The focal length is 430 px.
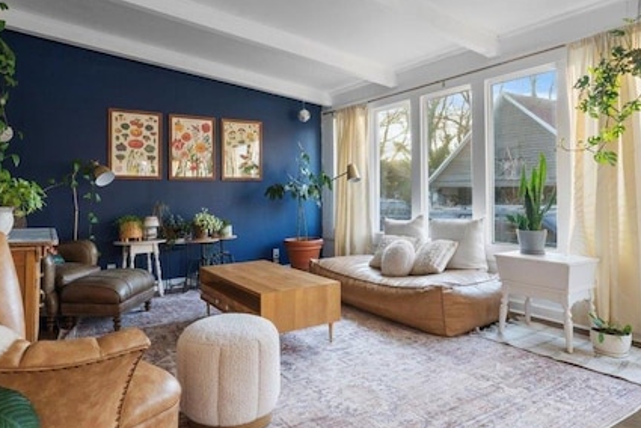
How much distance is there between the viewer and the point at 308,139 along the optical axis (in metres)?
6.35

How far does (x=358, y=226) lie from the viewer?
225 inches

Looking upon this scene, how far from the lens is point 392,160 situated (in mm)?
5578

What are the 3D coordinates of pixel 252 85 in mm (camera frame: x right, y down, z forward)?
(-878, -1626, 5568)

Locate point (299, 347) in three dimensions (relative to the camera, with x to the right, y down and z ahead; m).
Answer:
(-0.16, 0.96, 3.06)

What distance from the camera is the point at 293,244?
5.68 m

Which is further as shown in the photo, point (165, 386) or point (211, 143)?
point (211, 143)

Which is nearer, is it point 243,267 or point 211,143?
point 243,267

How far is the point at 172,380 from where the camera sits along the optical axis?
1.55 meters

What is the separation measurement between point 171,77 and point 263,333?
4202 millimetres

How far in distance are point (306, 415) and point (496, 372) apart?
4.13ft

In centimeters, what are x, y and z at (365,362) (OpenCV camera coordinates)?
(29, 98, 280)

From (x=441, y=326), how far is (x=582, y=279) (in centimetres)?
100

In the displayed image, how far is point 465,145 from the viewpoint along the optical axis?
463 centimetres

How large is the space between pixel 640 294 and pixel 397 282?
1664 mm

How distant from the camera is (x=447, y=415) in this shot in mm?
2112

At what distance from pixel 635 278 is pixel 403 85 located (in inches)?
120

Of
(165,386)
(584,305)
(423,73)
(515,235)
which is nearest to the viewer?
(165,386)

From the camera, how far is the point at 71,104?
4608 mm

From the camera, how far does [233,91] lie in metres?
5.67

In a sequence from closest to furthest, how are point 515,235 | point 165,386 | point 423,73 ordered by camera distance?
point 165,386
point 515,235
point 423,73

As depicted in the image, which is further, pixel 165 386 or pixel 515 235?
pixel 515 235

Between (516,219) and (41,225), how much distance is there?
4.59 metres
